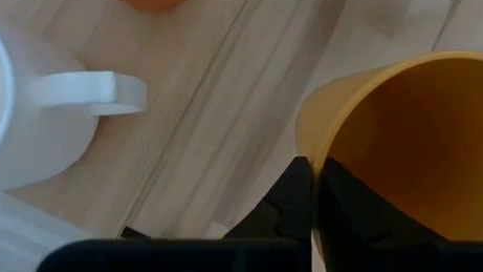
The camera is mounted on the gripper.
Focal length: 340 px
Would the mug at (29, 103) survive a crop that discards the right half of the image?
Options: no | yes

yes

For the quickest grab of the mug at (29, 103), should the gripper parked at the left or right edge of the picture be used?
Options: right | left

left

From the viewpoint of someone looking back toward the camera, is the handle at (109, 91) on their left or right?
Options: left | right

right

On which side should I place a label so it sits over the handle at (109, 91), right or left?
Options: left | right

left

